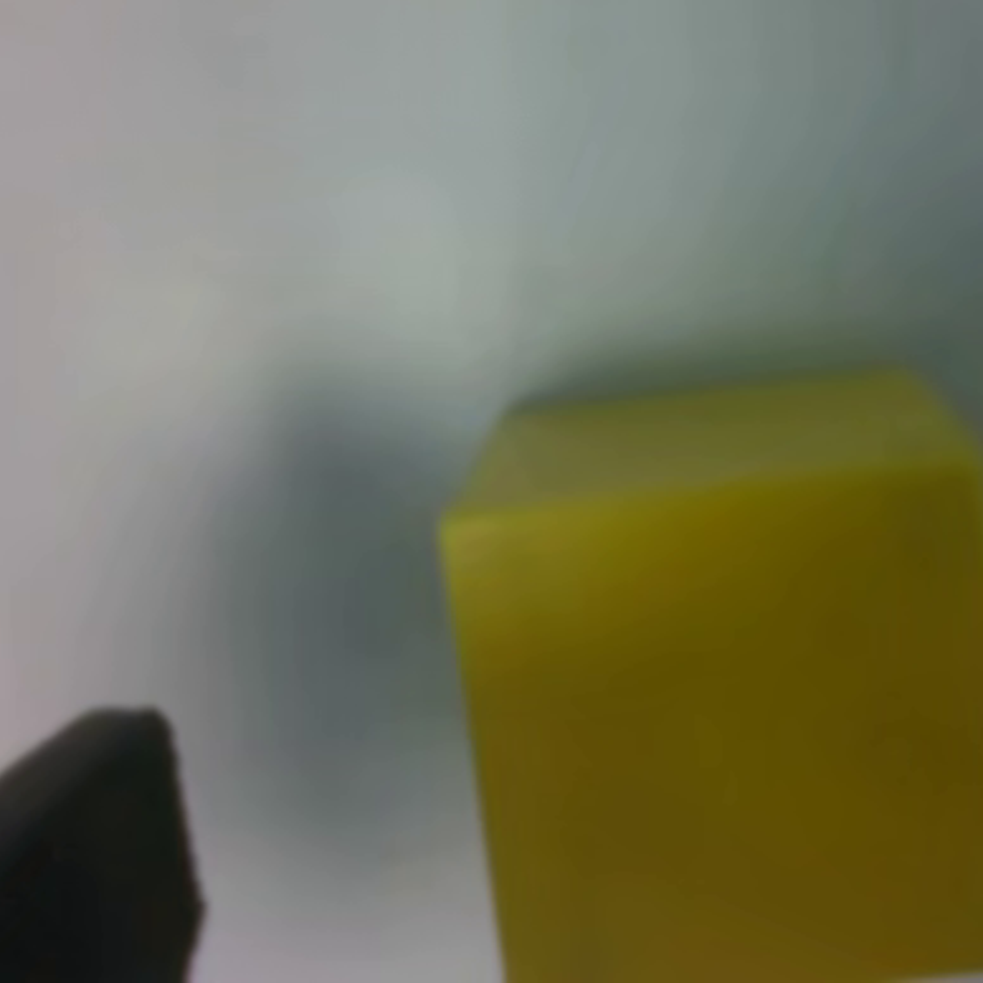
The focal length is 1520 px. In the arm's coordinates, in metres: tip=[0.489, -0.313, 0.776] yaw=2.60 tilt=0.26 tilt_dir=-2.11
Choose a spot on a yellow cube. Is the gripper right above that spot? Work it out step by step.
Yellow cube: pixel (741, 682)
Spot straight below the gripper: (758, 776)
Error right in the image ≈ -0.002 m
Error up in the image ≈ 0.008 m
Image right, in the arm's axes = (cos(yaw), sin(yaw)) = (cos(2.60), sin(2.60)) = (-0.857, 0.516)
Image up, in the arm's axes = (-sin(yaw), cos(yaw)) = (-0.516, -0.857)
Move = error right × image right + error up × image up = -0.002 × (-0.857, 0.516) + 0.008 × (-0.516, -0.857) = (-0.002, -0.008) m
Target = tip + move = (0.489, -0.313) + (-0.002, -0.008) = (0.487, -0.321) m
Length of the move = √((-0.002)² + (-0.008)²) = 0.008 m
Lined up (within 0.02 m)? 0.008 < 0.02, so yes
